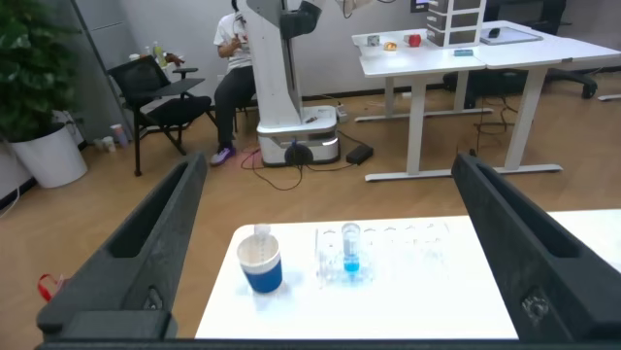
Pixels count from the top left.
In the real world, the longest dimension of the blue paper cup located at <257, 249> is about 10.4 cm.
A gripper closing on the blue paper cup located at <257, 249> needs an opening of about 6.5 cm.
